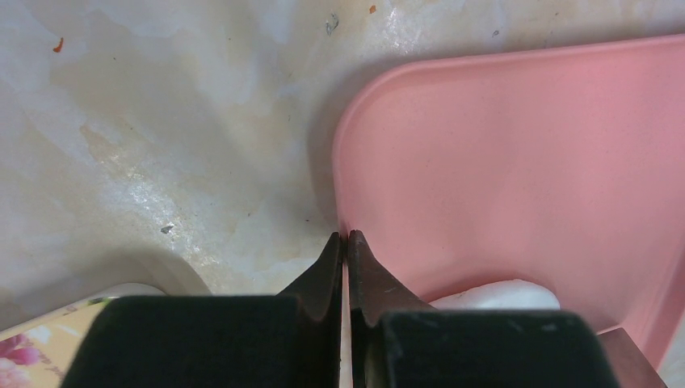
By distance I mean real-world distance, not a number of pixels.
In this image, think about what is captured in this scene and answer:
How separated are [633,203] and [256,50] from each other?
0.688ft

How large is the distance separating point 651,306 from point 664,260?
4.1 centimetres

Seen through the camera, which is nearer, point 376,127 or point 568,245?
point 376,127

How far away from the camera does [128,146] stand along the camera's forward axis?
0.405 feet

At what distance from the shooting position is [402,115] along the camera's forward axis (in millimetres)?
140

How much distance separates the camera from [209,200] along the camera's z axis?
5.45 inches

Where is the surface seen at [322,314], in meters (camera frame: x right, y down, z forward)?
(-0.005, 0.024, 0.068)

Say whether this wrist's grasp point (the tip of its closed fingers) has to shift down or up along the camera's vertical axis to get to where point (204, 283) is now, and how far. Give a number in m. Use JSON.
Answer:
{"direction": "down", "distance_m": 0.020}

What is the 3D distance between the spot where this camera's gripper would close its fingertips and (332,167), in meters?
0.03

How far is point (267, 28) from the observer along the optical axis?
118 mm

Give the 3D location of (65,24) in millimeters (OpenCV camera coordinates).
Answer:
(-87, -52, 105)

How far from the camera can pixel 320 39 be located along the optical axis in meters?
0.12

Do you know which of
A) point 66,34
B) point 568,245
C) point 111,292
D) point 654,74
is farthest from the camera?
point 568,245

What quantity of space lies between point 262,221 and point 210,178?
0.092 ft

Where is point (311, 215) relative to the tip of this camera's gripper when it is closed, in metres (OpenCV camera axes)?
(-0.016, -0.010, 0.002)

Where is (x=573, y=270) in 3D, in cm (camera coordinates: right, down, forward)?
(13.1, 4.5, 20.2)

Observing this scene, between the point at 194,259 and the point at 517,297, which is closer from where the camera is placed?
the point at 194,259

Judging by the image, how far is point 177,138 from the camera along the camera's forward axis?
126mm

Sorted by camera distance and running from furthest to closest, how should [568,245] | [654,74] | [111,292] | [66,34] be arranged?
[568,245] > [654,74] > [111,292] > [66,34]

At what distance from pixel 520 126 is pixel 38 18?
0.584ft

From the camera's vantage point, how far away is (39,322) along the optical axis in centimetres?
13.4

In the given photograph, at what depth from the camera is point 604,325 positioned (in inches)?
9.19

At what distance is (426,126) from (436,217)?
44 mm

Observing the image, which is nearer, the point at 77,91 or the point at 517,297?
the point at 77,91

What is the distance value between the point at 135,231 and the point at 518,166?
0.551ft

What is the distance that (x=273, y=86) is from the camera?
126mm

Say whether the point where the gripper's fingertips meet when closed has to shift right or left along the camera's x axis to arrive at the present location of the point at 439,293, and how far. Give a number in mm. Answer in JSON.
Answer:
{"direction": "right", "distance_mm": 48}
